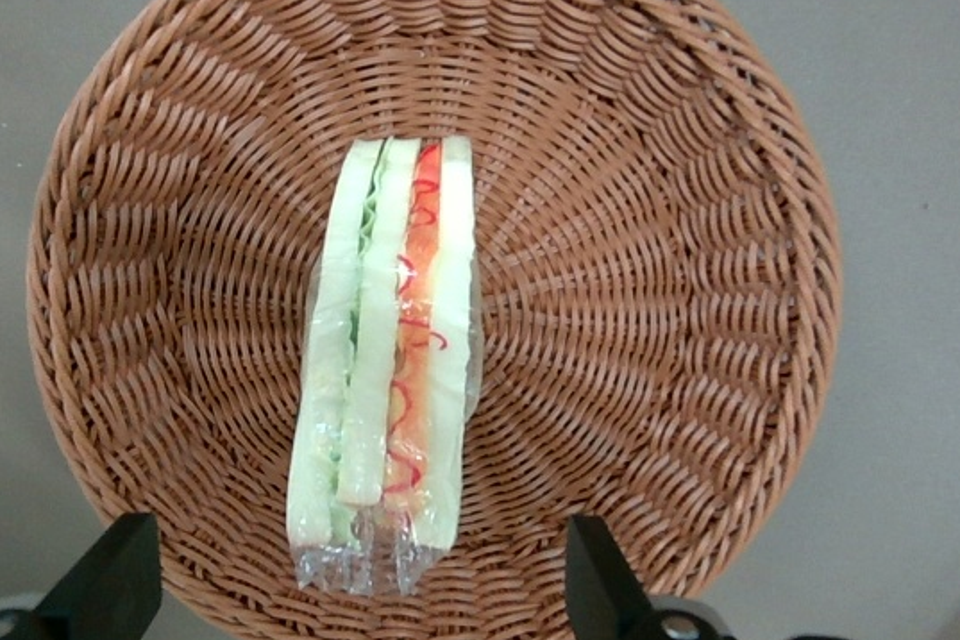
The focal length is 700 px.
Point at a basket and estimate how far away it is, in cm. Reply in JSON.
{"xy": [683, 311], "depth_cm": 29.0}
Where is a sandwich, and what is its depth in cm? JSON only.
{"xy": [387, 349], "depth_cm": 21.1}
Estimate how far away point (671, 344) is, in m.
0.290
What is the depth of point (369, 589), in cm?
19.3
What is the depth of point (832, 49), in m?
0.279
